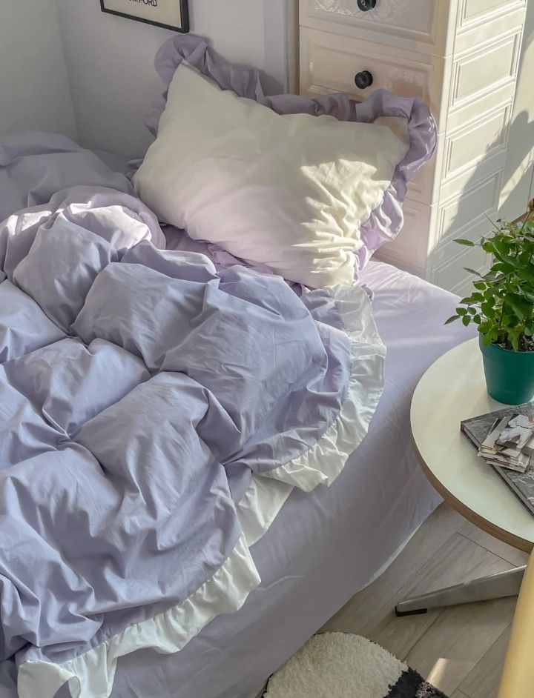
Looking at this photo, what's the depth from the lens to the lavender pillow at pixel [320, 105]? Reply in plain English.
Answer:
The camera is separated from the lavender pillow at pixel [320, 105] by 327.4 centimetres.
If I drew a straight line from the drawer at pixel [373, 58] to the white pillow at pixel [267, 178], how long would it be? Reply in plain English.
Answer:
The drawer at pixel [373, 58] and the white pillow at pixel [267, 178] sit about 42.2 centimetres from each other.
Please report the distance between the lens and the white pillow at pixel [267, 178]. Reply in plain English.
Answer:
The depth of the white pillow at pixel [267, 178] is 312.3 centimetres.
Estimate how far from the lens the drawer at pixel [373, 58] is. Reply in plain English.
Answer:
The camera is separated from the drawer at pixel [373, 58] by 317.3 centimetres.
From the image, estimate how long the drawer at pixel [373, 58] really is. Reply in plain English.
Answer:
End to end, the drawer at pixel [373, 58] spans about 38.9 centimetres.
